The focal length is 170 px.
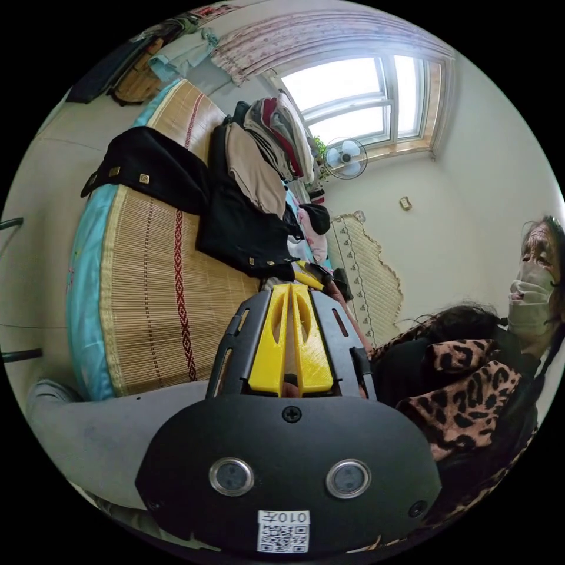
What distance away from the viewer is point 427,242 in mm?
1529

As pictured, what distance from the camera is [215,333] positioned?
285 millimetres

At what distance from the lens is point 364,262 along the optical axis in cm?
174.7

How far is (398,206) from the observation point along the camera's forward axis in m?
1.73

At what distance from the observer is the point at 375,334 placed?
64.53 inches

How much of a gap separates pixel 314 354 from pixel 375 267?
192.3 cm

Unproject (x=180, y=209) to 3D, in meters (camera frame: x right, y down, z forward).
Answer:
(-0.194, -0.148, 0.254)

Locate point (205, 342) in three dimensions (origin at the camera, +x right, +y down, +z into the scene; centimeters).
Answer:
(-13.6, 9.2, 26.1)

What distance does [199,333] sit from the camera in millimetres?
252

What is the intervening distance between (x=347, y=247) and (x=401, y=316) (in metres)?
1.01

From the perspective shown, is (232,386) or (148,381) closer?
(232,386)

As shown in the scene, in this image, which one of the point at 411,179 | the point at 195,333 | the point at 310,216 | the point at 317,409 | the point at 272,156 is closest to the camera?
the point at 317,409

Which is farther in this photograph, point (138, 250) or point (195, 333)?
point (195, 333)

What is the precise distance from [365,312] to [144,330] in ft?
6.28

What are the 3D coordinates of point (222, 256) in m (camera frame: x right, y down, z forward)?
(-0.126, -0.066, 0.323)

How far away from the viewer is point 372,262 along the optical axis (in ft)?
5.60

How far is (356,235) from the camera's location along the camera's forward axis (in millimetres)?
1814

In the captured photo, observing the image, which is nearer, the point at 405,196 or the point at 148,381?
the point at 148,381

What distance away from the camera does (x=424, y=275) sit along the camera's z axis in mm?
1521

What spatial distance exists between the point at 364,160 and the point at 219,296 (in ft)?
6.49

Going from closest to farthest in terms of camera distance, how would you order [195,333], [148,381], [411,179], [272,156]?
[148,381] → [195,333] → [272,156] → [411,179]

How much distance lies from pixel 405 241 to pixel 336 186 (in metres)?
1.26

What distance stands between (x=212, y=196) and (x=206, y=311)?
24.3cm
